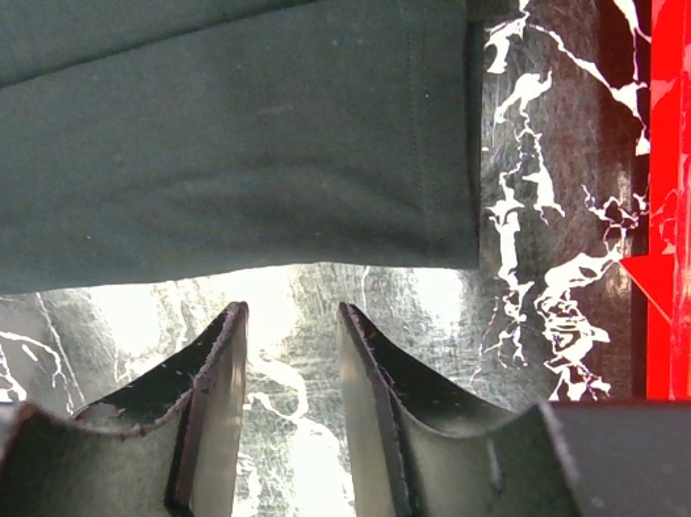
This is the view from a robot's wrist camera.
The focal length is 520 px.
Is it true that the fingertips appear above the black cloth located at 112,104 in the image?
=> no
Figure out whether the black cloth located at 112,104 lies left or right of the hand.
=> left
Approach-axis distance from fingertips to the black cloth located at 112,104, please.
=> 10.9 cm
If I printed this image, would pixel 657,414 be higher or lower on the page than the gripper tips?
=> lower
